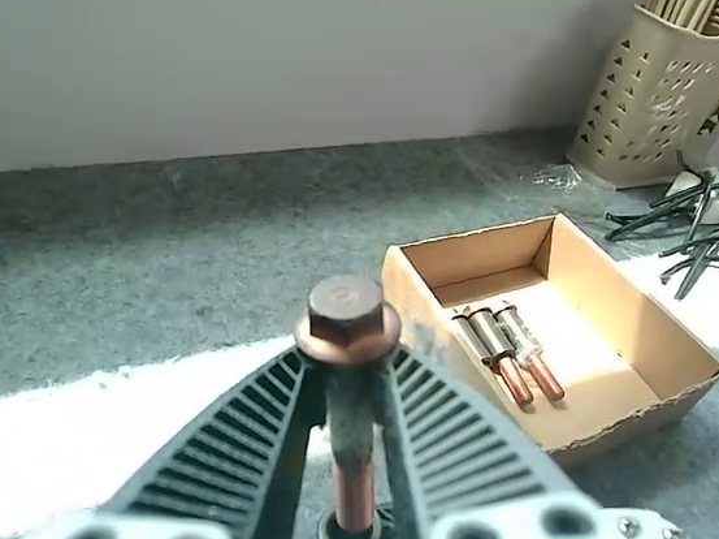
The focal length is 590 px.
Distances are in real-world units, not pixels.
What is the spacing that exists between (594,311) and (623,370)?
0.146 feet

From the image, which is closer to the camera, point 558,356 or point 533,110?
point 558,356

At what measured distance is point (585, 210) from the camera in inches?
20.65

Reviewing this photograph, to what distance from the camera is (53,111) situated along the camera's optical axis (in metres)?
0.42

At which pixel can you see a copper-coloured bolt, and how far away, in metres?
[346, 318], 0.110 metres

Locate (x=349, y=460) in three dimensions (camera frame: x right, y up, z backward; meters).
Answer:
(-0.002, -0.041, -0.129)

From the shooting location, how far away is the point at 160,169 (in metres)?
0.47

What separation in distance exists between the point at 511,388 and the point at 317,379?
0.26 meters

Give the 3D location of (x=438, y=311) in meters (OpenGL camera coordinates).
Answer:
(0.045, -0.024, -0.330)

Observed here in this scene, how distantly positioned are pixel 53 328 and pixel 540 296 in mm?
322

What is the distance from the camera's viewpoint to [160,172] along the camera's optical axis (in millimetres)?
467

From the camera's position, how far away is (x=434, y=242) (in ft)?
1.26

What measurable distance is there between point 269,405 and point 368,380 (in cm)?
2.1

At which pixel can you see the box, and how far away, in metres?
(657, 330), 0.375 metres

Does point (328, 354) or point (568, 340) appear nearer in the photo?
point (328, 354)

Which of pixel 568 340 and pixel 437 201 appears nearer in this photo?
pixel 568 340

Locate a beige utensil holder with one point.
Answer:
[670,76]

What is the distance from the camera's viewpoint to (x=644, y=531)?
0.437ft

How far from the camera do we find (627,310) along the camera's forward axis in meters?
0.39

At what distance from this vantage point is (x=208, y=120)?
475mm
